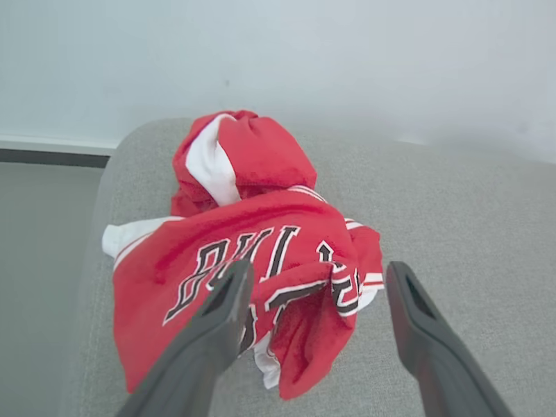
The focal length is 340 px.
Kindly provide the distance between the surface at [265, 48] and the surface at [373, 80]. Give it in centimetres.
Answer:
approx 19.4 centimetres
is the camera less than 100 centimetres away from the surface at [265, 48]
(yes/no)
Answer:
yes
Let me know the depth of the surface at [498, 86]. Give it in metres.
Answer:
I'd estimate 0.602 metres.
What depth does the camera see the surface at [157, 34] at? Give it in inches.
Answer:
Close to 22.8 inches.
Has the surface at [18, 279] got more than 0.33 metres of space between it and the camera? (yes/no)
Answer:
yes
